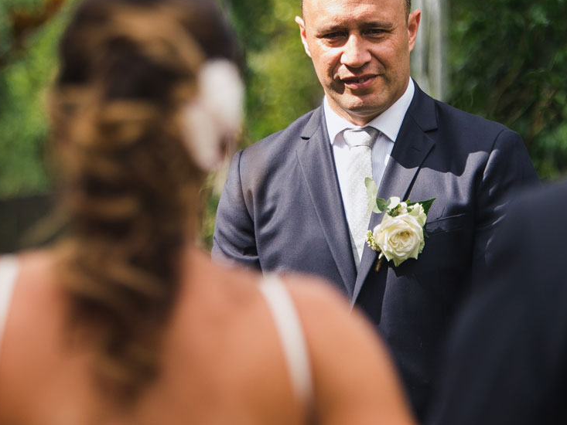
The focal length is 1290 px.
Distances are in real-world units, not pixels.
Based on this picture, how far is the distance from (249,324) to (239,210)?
1989mm

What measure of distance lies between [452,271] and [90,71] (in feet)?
6.49

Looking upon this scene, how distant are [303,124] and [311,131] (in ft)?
0.20

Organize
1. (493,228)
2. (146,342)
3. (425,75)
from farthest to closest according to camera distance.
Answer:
(425,75), (493,228), (146,342)

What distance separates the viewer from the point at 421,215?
3.54 m

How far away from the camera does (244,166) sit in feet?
12.8

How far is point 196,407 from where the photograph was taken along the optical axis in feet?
5.95

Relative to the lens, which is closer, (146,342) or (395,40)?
(146,342)

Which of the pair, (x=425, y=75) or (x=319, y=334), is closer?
(x=319, y=334)

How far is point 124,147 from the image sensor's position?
1.75 metres

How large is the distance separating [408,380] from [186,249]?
6.05 ft

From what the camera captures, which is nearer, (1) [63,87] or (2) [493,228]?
(1) [63,87]

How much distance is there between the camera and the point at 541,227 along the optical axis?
6.09 ft

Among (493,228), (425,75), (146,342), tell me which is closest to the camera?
(146,342)

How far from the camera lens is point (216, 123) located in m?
1.82

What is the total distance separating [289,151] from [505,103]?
10.3 ft

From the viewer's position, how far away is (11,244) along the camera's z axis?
19.2 metres

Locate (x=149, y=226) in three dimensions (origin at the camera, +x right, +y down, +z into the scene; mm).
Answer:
(-182, 18, 1780)

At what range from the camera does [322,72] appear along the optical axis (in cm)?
380

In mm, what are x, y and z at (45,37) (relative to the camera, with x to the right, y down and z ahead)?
(-4174, -3081, 22645)

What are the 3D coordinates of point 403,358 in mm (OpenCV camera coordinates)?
(332, 399, 3578)

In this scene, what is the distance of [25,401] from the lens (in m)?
1.79

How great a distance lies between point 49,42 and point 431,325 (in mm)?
20740
